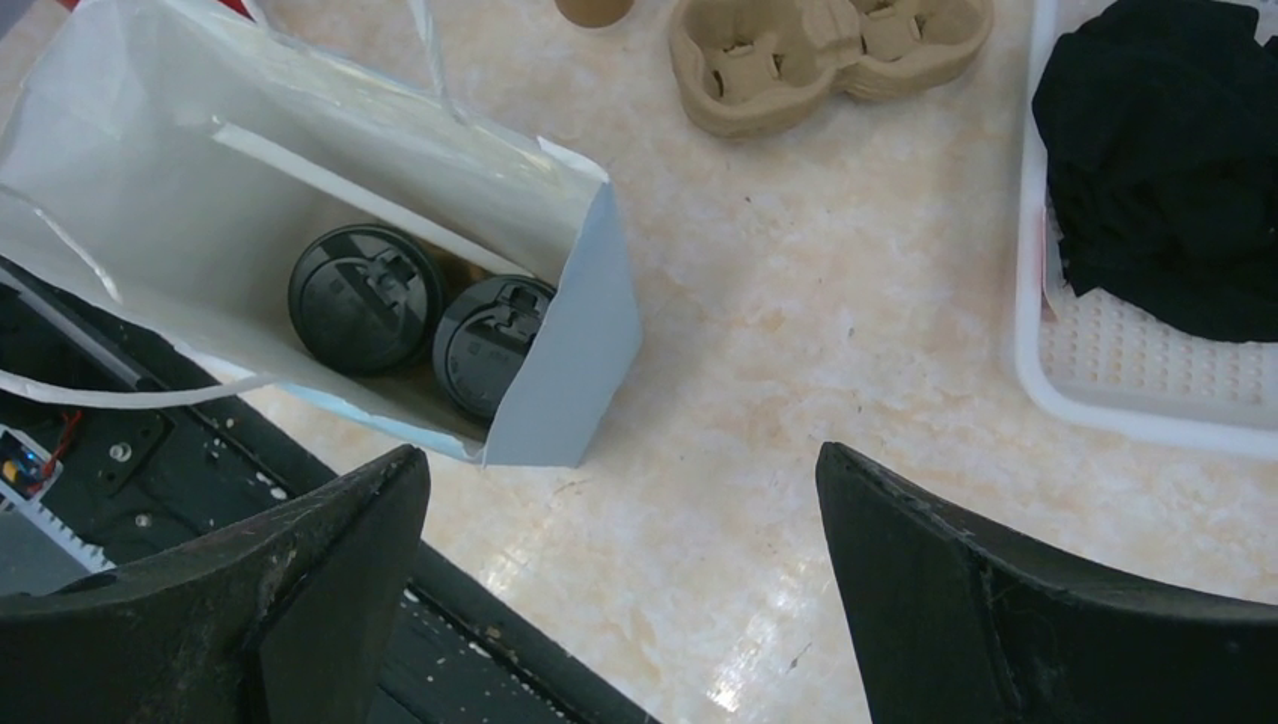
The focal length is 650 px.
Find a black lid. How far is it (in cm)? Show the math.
Position in the image: (365, 285)
Edges: (290, 300), (443, 300)
Span in pixels = 443 - 290 = 153 px
Actual span ≈ 8.7 cm
Depth = focal length * actual span / span in pixels = 650 * 8.7 / 153 = 37.0 cm
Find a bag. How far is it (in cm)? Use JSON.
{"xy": [205, 142], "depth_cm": 30.8}
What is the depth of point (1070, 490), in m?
0.454
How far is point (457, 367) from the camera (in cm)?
36.6
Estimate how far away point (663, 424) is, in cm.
47.6
